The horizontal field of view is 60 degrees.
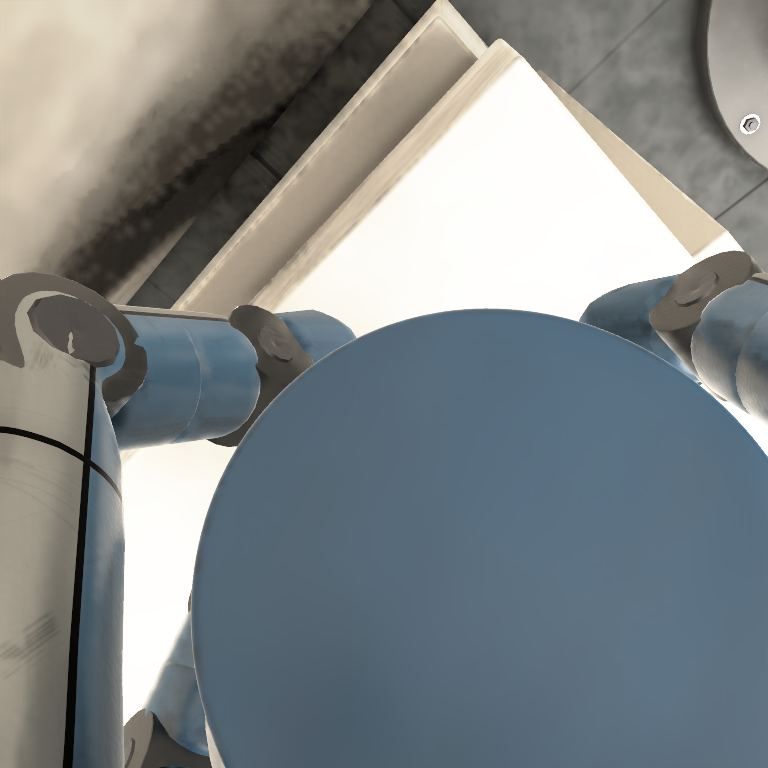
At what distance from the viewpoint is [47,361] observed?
0.064m

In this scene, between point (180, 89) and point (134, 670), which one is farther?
point (134, 670)

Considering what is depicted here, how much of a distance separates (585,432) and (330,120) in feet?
3.384

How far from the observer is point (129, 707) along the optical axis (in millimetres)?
333

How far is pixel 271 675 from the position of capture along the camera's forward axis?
3.4 centimetres

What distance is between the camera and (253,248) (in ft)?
0.904

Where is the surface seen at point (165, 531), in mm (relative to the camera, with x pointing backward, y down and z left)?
(-267, 60, 89)

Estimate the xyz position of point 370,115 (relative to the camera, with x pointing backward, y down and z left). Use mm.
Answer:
(-245, -100, 5)

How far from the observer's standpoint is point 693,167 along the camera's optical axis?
3.223 ft

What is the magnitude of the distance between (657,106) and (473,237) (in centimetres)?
90.5

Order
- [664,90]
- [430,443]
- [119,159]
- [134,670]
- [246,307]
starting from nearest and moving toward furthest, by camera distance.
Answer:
[430,443], [246,307], [119,159], [134,670], [664,90]

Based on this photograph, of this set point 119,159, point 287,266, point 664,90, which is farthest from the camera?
point 664,90

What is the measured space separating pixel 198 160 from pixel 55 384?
1.702 feet

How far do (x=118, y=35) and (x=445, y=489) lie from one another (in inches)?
7.45

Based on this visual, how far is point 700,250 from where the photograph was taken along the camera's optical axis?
11.91 inches

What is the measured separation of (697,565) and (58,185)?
0.839 ft

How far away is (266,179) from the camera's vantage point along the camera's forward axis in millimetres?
1040

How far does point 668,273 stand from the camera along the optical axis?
196 mm

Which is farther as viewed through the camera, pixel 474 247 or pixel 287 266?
pixel 287 266

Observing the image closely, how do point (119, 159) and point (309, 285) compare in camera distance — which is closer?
point (309, 285)

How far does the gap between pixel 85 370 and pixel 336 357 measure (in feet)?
0.119

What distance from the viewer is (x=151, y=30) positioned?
20.0cm

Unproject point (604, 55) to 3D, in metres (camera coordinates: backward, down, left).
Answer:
(-0.916, -0.456, -0.306)
